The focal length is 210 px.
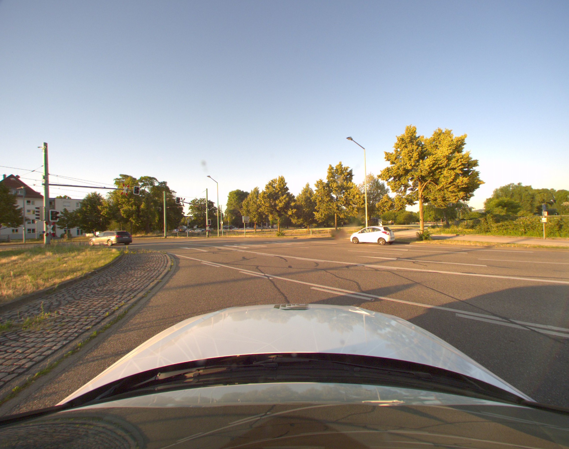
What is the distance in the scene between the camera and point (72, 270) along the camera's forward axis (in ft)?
22.5

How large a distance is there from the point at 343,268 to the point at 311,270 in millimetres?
1125

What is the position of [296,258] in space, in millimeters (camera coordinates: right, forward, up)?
(362, 10036, -1650)

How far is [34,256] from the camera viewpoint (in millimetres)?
10698

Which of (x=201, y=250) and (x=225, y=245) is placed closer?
(x=201, y=250)

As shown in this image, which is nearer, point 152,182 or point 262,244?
point 262,244

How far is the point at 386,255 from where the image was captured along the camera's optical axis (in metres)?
10.6

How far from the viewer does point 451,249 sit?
519 inches

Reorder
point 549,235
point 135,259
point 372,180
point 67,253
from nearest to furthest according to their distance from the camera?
point 135,259 → point 67,253 → point 549,235 → point 372,180

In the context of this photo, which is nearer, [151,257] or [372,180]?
[151,257]

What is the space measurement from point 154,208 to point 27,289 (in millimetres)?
46463

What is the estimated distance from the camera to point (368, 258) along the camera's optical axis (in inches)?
389

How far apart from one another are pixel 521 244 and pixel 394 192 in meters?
9.98

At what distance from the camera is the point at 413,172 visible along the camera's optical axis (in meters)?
17.9

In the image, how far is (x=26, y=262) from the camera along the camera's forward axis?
917 centimetres

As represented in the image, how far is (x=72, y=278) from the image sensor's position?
5.74 metres

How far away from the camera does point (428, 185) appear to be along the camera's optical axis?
19897mm

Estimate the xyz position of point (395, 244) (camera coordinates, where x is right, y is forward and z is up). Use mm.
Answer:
(8323, 16618, -1667)

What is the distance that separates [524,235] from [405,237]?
378 inches

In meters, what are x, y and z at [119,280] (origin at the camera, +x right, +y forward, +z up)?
(-4.65, 5.87, -1.57)

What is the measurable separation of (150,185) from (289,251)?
149 ft

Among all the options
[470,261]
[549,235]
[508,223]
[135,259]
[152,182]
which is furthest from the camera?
[152,182]

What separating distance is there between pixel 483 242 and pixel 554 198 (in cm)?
8968
